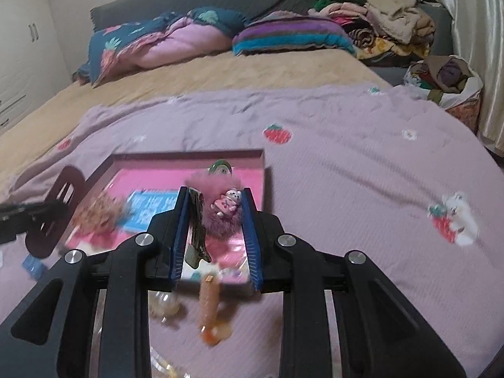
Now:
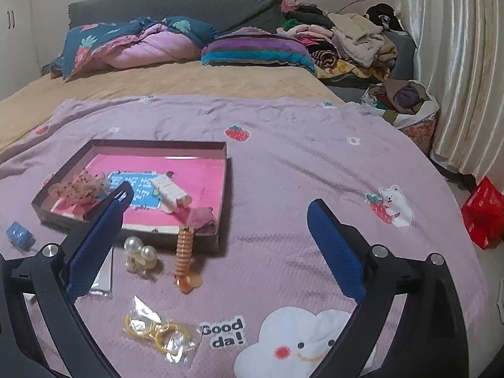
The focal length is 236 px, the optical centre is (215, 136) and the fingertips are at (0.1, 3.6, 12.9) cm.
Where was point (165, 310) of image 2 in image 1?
[185, 364]
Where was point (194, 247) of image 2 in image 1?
[222, 294]
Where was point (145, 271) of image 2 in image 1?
[166, 318]
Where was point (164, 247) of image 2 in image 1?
[189, 291]
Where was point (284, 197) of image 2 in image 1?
[335, 216]
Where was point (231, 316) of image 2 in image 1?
[262, 374]
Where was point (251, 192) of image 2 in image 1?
[295, 210]
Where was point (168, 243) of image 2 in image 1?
[192, 288]
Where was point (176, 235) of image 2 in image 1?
[200, 284]
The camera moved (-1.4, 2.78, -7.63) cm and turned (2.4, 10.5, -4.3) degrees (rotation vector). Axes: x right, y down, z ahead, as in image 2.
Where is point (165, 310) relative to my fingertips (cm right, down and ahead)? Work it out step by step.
Same point in image 1: (185, 364)
Lens distortion: too large to triangulate
Depth by eye ≈ 20.3 cm
Right of the camera ≈ -5.5 cm
Down from the camera ≈ 19.1 cm
From the fingertips = (right, down, depth) - fingertips = (-5.5, 19.1, 20.3) - (0.1, 3.6, 12.9) = (-5.6, 15.5, 7.4) cm
If I closed now, would that point be between the fingertips? no
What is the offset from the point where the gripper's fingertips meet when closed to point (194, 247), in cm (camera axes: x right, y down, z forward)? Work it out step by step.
Same point in image 1: (222, 294)
Lens distortion: too large to triangulate
Depth by eye ≈ 26.8 cm
Right of the camera ≈ -2.5 cm
Down from the camera ≈ 13.6 cm
From the fingertips = (right, down, depth) - fingertips = (-2.5, 13.6, 26.8) - (0.1, 3.6, 12.9) = (-2.6, 10.0, 13.9) cm
If I closed now, would that point be between the fingertips? no
